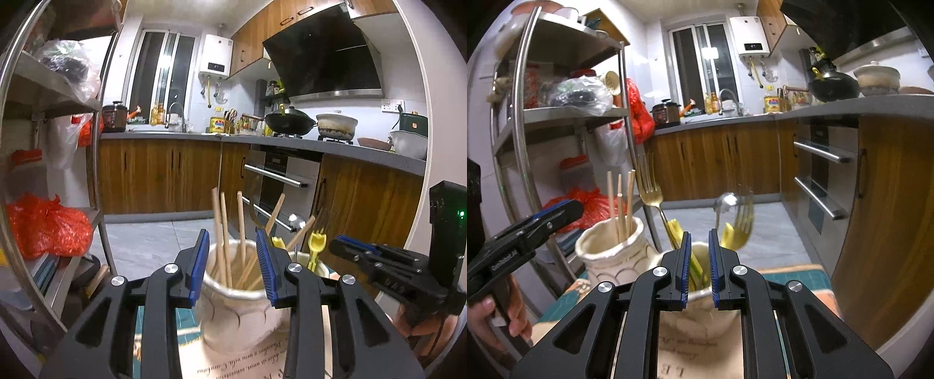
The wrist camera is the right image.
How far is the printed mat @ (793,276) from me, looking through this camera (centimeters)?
About 22 cm.

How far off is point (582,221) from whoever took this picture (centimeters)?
About 49 cm.

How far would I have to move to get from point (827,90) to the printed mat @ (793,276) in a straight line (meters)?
About 1.00 m.

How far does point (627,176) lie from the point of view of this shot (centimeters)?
About 130 cm.

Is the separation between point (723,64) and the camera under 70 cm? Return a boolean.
False

